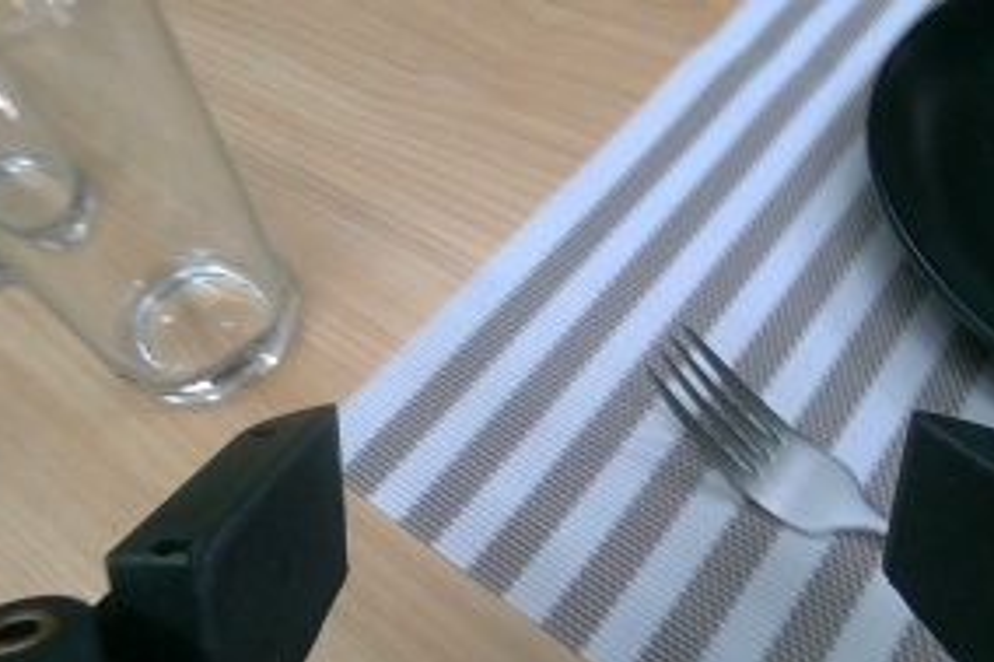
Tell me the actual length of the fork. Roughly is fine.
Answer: 7 cm.
